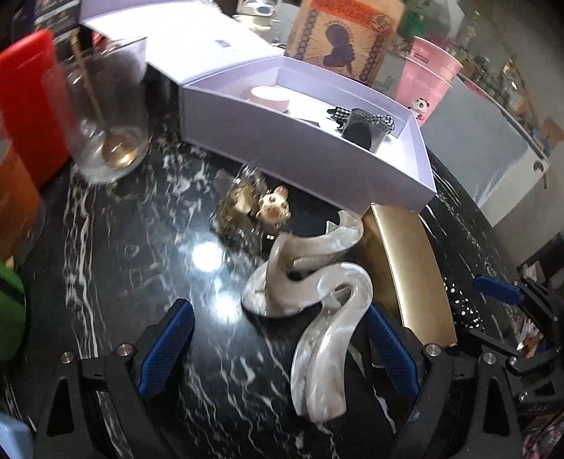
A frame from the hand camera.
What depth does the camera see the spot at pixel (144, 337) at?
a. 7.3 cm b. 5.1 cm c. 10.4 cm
a
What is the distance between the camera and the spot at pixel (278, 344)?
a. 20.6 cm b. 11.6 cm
b
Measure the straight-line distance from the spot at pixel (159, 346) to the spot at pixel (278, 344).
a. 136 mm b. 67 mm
b
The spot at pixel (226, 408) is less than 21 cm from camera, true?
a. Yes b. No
a
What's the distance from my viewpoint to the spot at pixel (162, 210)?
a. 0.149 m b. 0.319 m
a
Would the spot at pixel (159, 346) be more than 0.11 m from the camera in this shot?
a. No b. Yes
a
